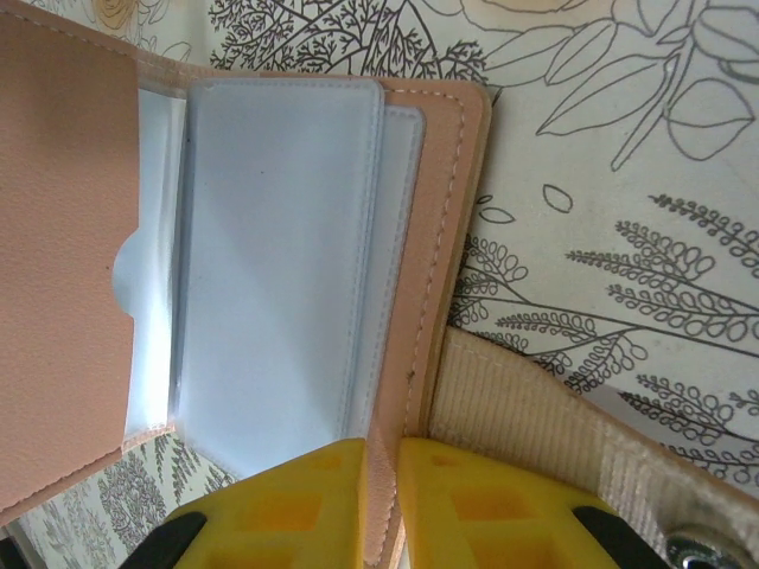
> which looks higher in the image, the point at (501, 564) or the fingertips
The fingertips
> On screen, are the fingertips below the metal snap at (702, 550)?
No
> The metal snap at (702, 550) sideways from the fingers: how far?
Right 4.2 centimetres
